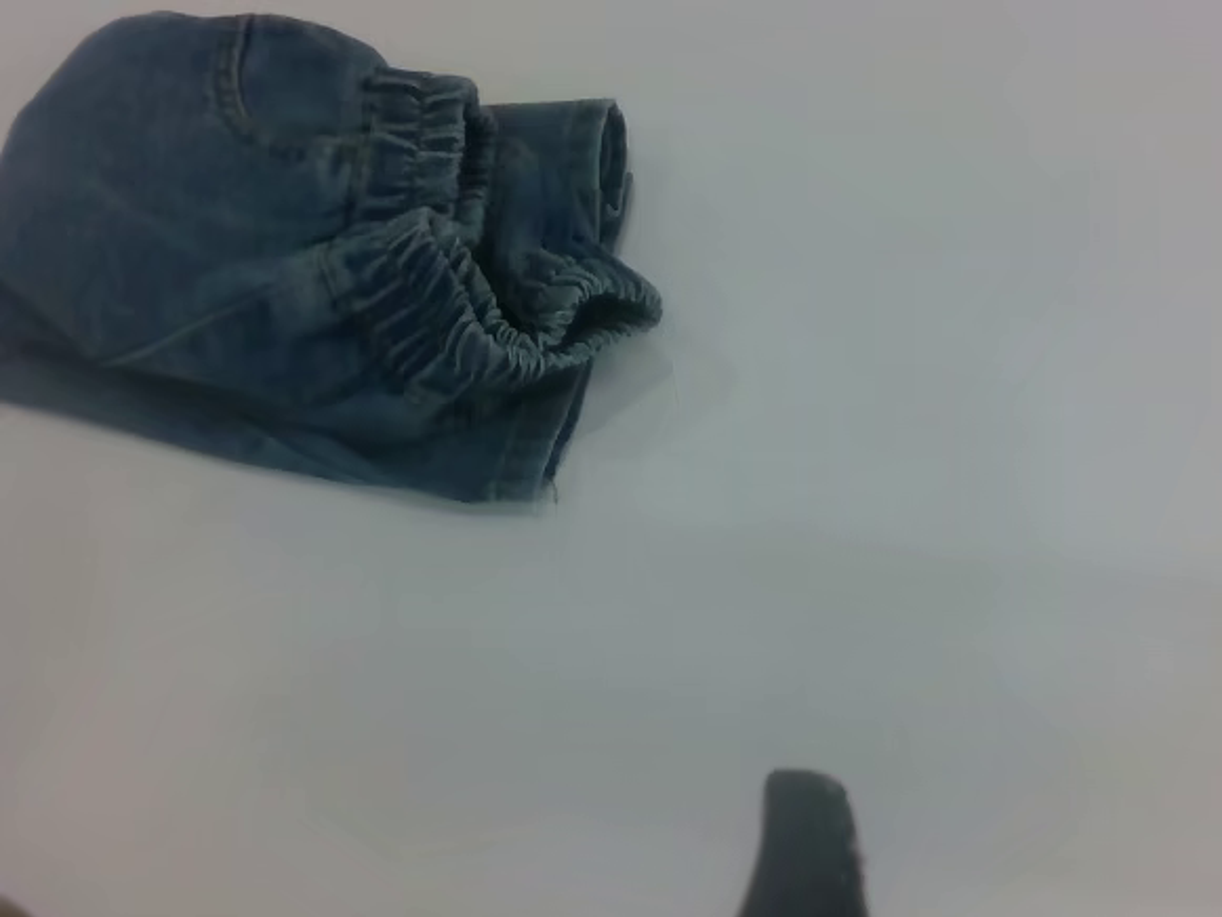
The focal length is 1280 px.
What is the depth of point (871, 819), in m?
0.11
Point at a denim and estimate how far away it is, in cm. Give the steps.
Pixel: (297, 257)
Edge pixels: (270, 465), (377, 53)
Size in the image = √((377 - 270)² + (465 - 53)²) = 426 px
Real size ≈ 15.9 cm
Depth = focal length × real size / size in the image = 1280 × 15.9 / 426 = 47.8 cm
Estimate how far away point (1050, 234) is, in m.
0.57
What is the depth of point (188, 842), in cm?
42.3
